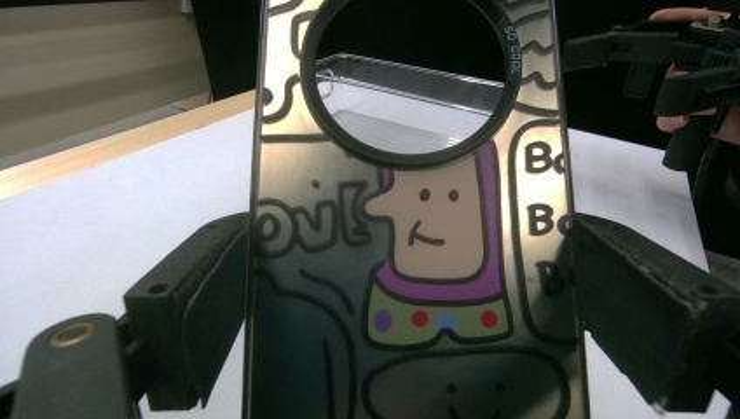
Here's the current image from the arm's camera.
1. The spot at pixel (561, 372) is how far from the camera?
3.1 inches.
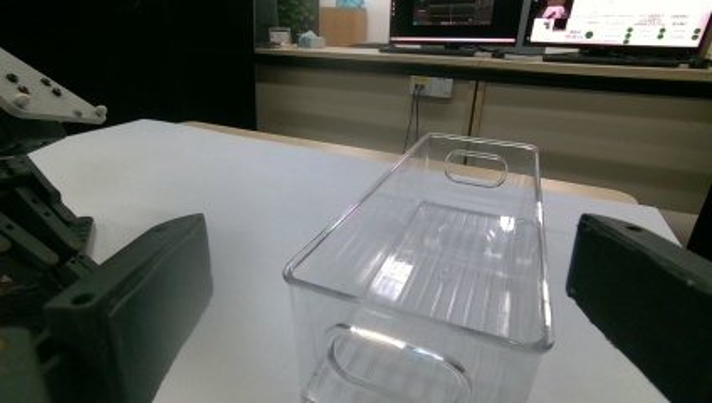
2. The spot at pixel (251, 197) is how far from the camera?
15.1 inches.
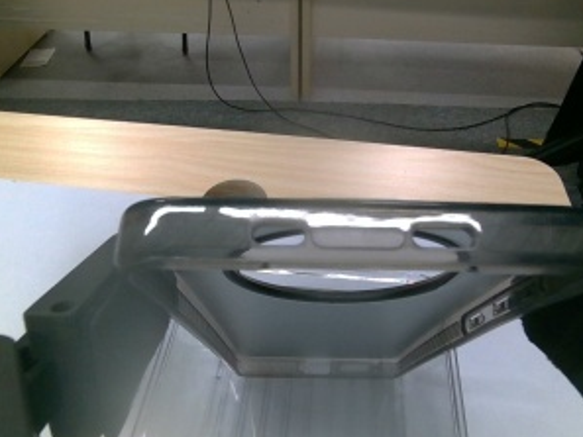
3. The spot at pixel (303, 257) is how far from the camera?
2.5 inches.
